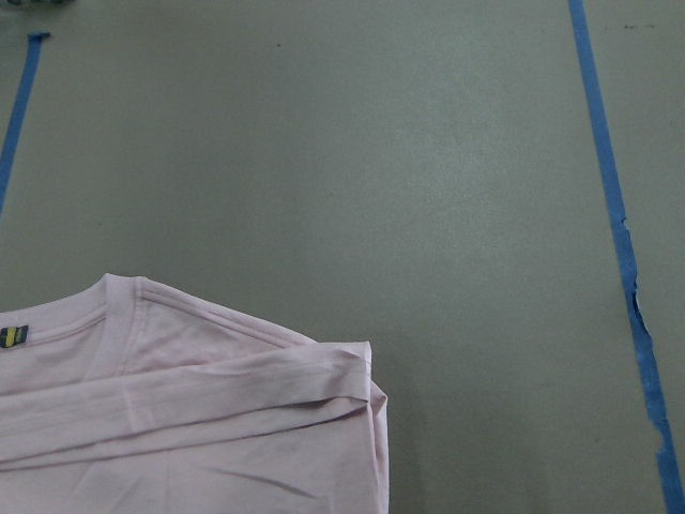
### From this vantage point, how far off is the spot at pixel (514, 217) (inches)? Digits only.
12.0

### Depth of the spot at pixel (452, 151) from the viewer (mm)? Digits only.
324

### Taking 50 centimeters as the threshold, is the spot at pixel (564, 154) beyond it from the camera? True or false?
False.

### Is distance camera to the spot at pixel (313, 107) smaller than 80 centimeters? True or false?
True.

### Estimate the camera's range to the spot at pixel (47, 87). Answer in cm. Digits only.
36.3

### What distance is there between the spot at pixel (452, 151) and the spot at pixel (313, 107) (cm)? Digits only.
10.0

